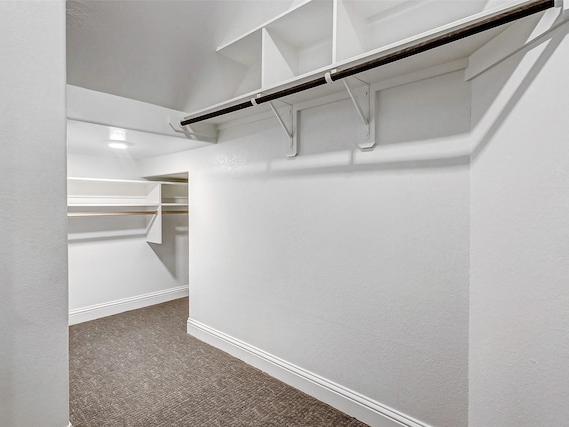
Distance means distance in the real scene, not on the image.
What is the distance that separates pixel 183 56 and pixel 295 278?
6.16 feet

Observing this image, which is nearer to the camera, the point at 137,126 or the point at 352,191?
the point at 352,191

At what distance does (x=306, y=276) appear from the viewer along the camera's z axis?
2255 mm

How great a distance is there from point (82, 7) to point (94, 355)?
109 inches

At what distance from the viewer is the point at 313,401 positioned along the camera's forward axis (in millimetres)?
2148

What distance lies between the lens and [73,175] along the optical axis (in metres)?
3.72

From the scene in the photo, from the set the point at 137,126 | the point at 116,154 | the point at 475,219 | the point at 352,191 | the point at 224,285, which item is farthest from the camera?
the point at 116,154

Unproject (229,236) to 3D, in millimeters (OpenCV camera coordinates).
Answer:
(-506, 213, 2879)

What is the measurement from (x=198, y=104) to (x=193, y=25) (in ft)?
2.41

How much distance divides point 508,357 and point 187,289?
4.28 meters

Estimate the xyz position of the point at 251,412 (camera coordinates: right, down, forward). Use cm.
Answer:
(-22, 132, 205)

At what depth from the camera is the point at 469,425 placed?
4.90 ft

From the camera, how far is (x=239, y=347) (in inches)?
110

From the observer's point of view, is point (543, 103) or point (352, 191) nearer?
point (543, 103)

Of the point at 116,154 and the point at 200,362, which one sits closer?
the point at 200,362

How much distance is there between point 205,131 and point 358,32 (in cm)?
163

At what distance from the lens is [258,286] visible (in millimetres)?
2623

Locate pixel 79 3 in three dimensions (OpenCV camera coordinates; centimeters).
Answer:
(-119, -122, 185)

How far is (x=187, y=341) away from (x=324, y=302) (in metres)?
1.76

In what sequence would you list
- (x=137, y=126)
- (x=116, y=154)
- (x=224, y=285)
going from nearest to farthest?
(x=137, y=126) → (x=224, y=285) → (x=116, y=154)

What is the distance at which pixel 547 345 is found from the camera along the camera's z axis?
109cm

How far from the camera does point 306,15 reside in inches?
75.3

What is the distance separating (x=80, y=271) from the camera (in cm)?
372
